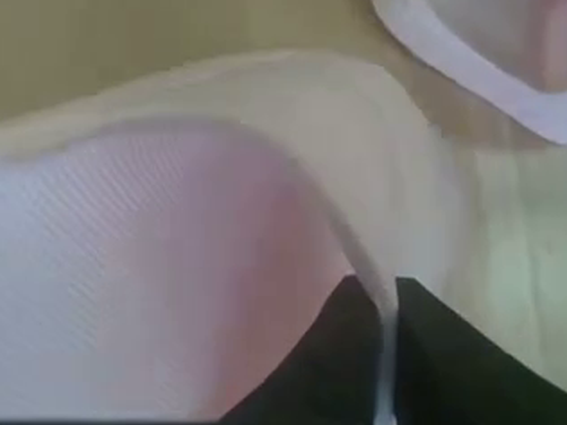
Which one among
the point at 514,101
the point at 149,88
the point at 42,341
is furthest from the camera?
the point at 514,101

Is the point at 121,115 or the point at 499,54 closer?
the point at 121,115

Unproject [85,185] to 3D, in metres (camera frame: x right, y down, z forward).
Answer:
(-0.048, -0.007, 0.147)

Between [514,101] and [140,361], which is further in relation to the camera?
[514,101]

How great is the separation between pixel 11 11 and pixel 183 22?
4.7 centimetres

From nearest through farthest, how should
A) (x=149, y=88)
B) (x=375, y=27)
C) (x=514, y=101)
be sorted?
(x=149, y=88) → (x=375, y=27) → (x=514, y=101)

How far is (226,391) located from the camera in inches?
6.27

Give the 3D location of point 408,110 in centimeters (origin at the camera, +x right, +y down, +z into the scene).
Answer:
(5.0, -4.1, 22.9)

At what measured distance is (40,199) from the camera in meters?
0.142

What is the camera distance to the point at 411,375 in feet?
0.263

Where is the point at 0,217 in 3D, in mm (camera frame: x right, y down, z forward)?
(-64, 1, 138)

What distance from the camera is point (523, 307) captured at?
0.263 m

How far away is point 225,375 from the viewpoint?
0.523 feet

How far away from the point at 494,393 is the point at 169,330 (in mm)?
108

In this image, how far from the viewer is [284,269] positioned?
16.1 centimetres

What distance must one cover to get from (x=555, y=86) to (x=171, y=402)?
246mm

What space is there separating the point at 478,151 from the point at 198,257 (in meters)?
0.153

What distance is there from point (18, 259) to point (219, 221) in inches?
1.94

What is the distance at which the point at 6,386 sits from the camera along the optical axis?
0.447 ft

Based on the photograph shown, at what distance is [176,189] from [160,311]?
32 millimetres

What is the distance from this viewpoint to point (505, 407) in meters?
0.059

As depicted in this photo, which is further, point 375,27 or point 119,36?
point 375,27

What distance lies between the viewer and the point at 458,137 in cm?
24.9
